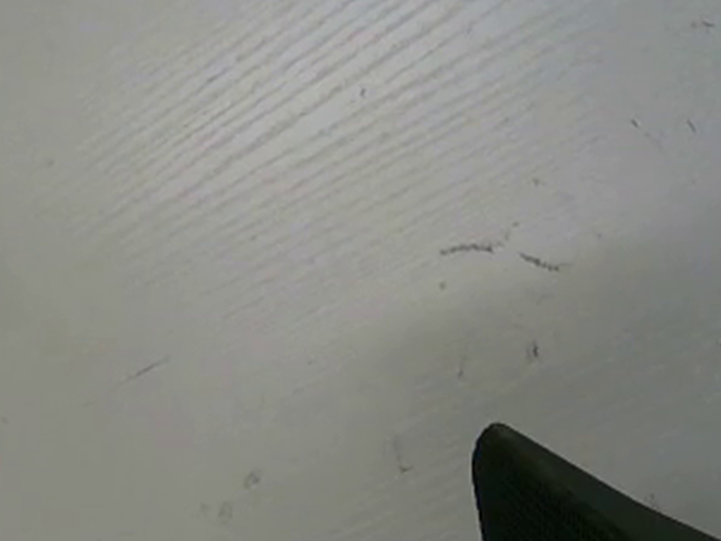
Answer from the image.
* **the point at (518, 388) depth from viewpoint:** 28.4 cm
* **the point at (39, 58) distance from the point at (518, 388):** 19.5 cm
* **range to the point at (63, 300):** 31.8 cm
* **the point at (10, 65) range from camera:** 32.1 cm
* **3D distance between the point at (10, 65) and the point at (250, 511):** 17.6 cm
* **the point at (463, 94) depth estimate:** 28.7 cm
